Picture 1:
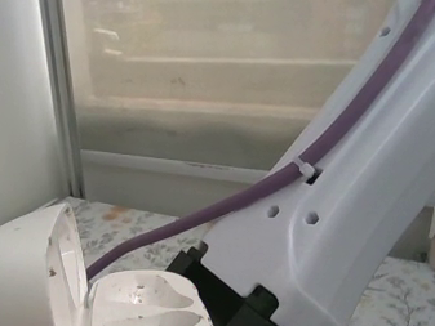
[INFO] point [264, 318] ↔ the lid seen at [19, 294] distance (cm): 15
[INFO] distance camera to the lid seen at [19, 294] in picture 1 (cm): 6
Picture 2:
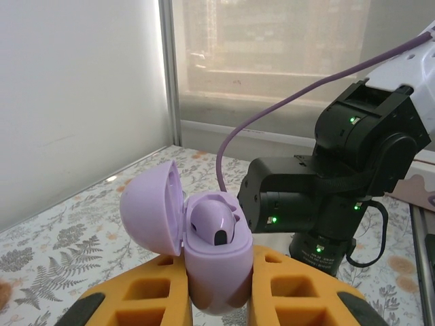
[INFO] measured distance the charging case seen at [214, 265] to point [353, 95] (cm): 25
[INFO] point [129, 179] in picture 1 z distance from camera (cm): 104
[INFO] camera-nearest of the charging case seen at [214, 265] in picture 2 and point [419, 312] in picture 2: charging case seen at [214, 265] in picture 2
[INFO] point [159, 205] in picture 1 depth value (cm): 103
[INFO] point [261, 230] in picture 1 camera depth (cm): 22
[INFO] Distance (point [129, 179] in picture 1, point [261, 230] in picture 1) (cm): 84
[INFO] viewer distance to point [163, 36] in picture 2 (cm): 85
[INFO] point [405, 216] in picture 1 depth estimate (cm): 23
